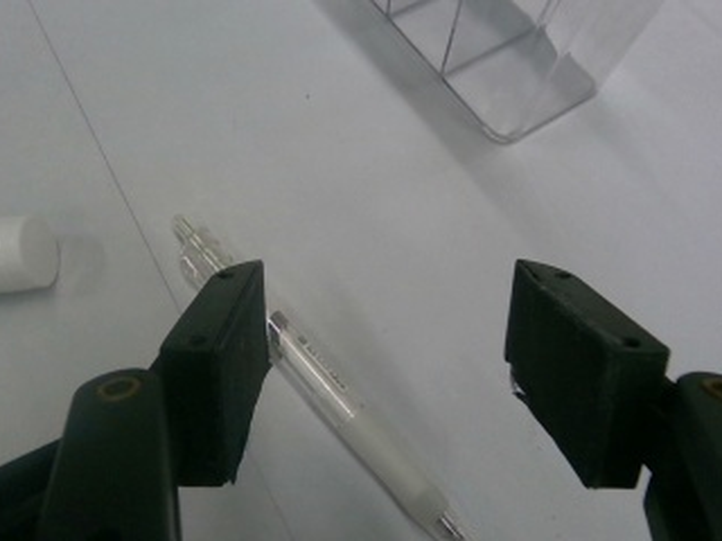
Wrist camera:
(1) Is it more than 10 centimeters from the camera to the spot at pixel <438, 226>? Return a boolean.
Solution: True
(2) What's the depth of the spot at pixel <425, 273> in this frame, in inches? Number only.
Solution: 7.2
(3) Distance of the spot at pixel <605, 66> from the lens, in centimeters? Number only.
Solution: 19.4
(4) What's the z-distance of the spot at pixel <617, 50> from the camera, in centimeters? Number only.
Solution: 18.7
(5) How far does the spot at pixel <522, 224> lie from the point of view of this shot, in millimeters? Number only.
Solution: 193
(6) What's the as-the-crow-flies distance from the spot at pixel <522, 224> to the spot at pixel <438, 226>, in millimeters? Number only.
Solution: 33
